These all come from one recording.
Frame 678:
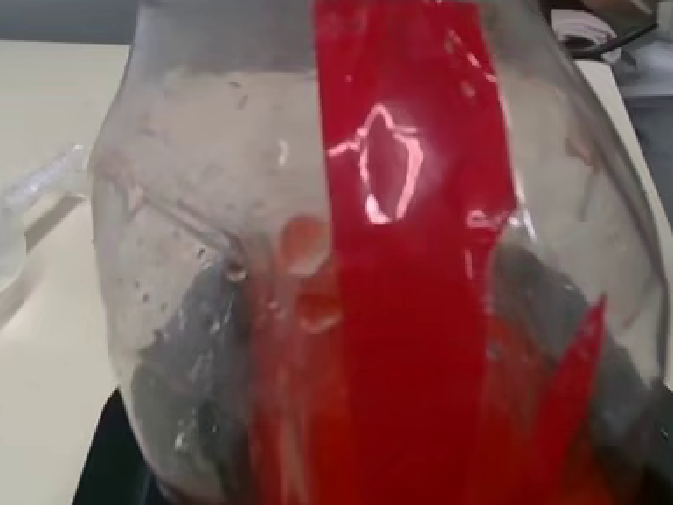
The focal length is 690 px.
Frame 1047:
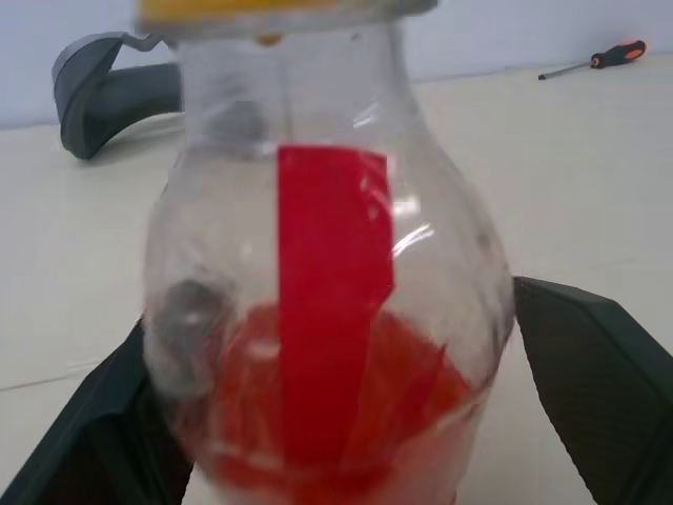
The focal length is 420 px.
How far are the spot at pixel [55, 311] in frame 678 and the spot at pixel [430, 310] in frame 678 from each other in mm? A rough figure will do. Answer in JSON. {"value_mm": 287}
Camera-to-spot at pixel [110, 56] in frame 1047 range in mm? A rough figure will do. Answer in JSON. {"value_mm": 307}
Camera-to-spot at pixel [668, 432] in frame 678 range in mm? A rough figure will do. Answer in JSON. {"value_mm": 74}
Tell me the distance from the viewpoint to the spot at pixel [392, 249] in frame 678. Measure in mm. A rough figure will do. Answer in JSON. {"value_mm": 69}
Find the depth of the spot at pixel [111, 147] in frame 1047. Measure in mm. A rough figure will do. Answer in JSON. {"value_mm": 365}
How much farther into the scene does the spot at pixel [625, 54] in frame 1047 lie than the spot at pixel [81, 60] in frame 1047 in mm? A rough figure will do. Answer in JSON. {"value_mm": 190}
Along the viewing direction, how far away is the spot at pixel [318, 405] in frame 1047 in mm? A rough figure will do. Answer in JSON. {"value_mm": 69}
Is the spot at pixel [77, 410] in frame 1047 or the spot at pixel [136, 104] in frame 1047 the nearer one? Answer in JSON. {"value": "spot at pixel [77, 410] in frame 1047"}
